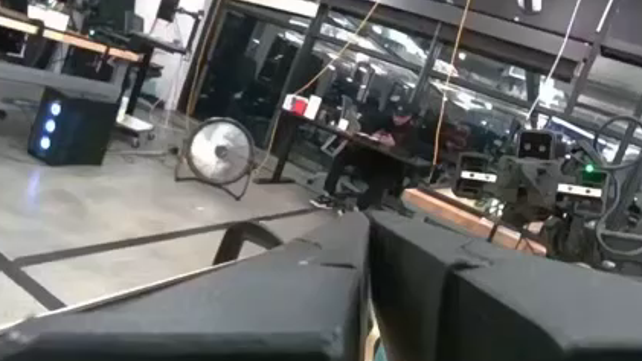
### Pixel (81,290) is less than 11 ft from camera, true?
yep

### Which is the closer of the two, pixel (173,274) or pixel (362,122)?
pixel (173,274)

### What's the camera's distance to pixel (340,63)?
approximately 18.1 ft

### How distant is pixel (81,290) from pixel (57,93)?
approximately 5.3 ft

